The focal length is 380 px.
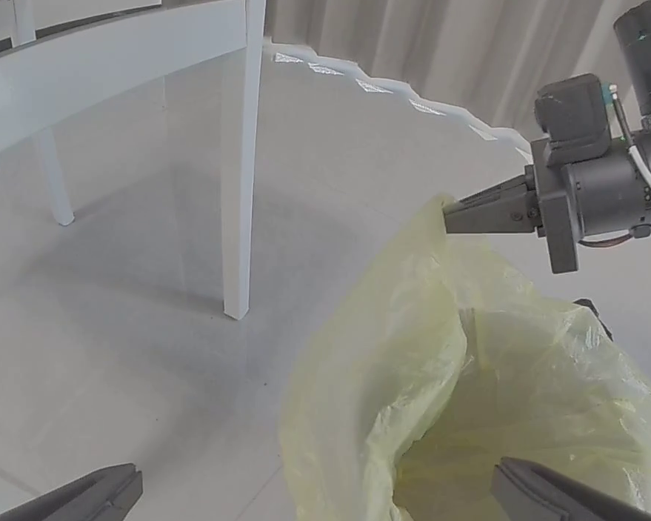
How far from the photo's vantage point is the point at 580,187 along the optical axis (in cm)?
20.8

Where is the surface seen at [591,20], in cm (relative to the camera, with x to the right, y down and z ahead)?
(74.2, -67.1, 84.7)

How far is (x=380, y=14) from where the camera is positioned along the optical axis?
1.185 metres

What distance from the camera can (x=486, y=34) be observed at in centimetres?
109.5

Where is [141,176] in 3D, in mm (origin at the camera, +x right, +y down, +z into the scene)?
(-368, -172, 716)

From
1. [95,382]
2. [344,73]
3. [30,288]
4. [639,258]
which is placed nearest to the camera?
[95,382]

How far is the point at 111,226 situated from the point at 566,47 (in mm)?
1270

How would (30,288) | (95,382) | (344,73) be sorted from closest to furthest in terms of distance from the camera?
(95,382), (30,288), (344,73)

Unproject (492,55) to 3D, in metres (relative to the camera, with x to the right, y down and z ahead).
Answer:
(0.543, -0.663, 1.110)

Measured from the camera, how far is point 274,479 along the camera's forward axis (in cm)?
37.6

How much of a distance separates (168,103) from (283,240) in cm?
63.7

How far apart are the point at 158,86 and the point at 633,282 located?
1.408 meters

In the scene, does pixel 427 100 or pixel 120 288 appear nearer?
pixel 120 288

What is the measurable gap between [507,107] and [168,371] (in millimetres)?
1241

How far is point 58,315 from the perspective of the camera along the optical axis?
1.505 feet

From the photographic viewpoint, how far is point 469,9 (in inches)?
41.22

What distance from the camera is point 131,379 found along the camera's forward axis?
42.1 cm

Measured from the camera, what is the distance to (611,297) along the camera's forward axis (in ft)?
2.351

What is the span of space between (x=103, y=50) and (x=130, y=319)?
40.1 cm

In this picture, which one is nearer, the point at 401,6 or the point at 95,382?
the point at 95,382

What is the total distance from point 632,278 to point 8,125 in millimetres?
1107

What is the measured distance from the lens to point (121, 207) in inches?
25.20

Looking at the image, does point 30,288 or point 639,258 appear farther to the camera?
point 639,258
